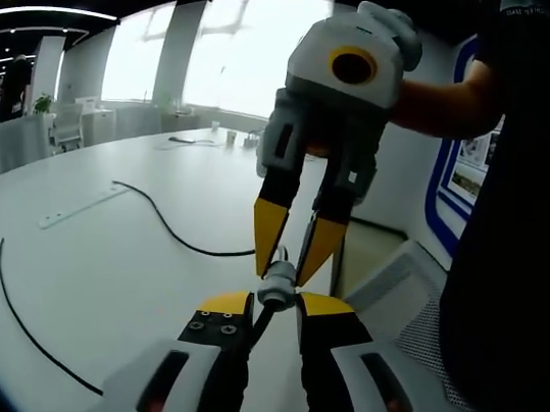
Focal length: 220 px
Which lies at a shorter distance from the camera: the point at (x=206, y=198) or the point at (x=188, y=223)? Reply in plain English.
That would be the point at (x=188, y=223).
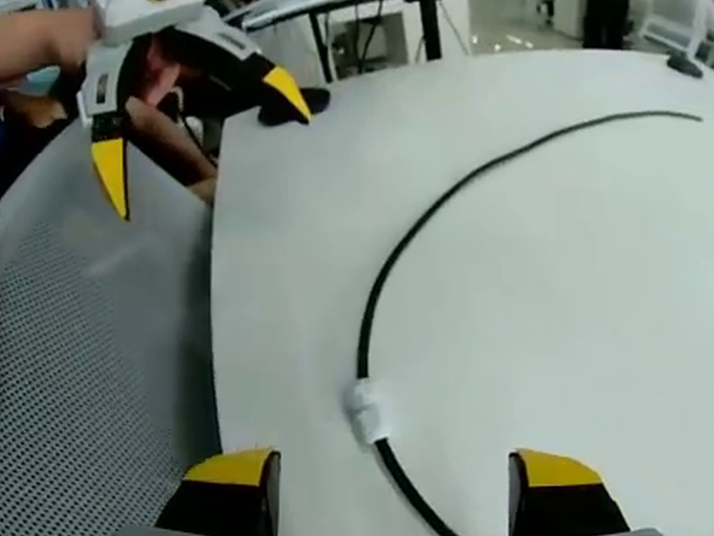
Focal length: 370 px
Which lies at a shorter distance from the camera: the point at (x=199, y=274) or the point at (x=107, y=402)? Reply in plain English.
That would be the point at (x=107, y=402).
